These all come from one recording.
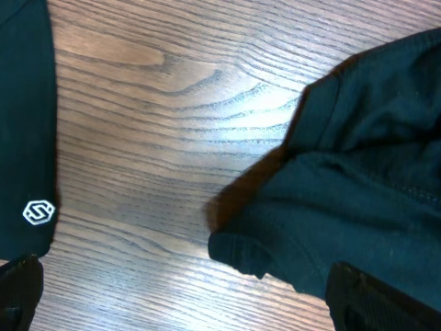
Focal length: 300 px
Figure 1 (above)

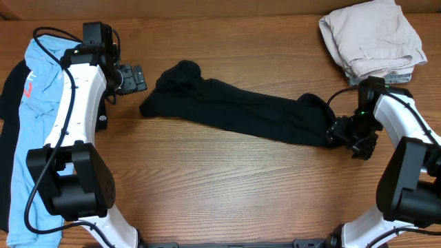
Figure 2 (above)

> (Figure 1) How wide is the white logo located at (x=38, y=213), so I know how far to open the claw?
about 1.8 centimetres
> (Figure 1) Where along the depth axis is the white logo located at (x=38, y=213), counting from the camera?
about 20.2 centimetres
